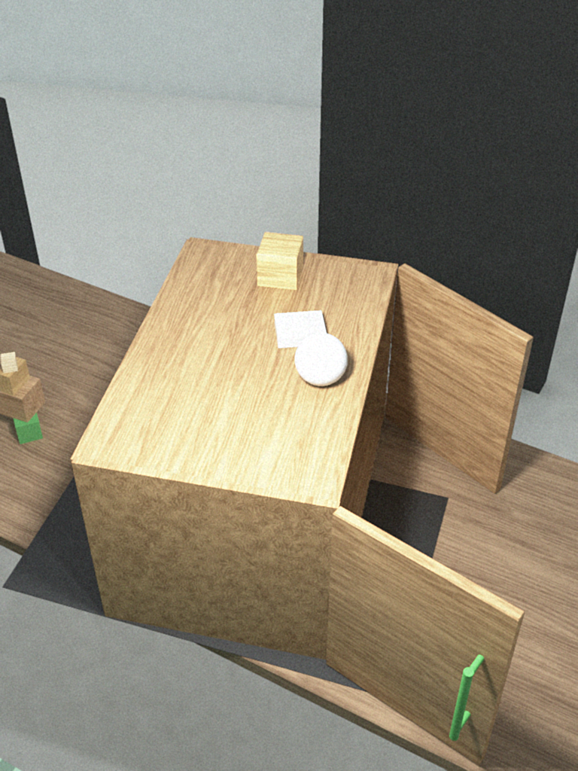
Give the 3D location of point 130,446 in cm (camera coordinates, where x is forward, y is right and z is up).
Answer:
(119.1, -19.0, -7.3)

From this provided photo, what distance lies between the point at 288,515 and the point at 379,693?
30.4cm

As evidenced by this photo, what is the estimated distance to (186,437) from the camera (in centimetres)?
120.2

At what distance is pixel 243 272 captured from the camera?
1.448m

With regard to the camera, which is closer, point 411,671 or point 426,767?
point 411,671

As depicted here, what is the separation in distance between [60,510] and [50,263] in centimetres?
206.6

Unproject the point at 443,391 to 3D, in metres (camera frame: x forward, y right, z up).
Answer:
(1.518, 0.237, -0.009)

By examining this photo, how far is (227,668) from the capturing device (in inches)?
89.51

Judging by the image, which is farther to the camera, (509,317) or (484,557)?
(509,317)

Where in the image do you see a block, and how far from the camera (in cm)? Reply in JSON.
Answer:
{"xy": [14, 378], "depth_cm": 157.0}

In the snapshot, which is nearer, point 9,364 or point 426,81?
point 9,364

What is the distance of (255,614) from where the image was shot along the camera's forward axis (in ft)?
4.255

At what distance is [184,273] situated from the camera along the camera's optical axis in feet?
4.746

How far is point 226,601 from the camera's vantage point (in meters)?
1.292

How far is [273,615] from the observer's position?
1.290m

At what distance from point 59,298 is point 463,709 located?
1158 mm

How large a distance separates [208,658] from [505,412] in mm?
1157

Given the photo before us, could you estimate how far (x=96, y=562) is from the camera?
1.300 m
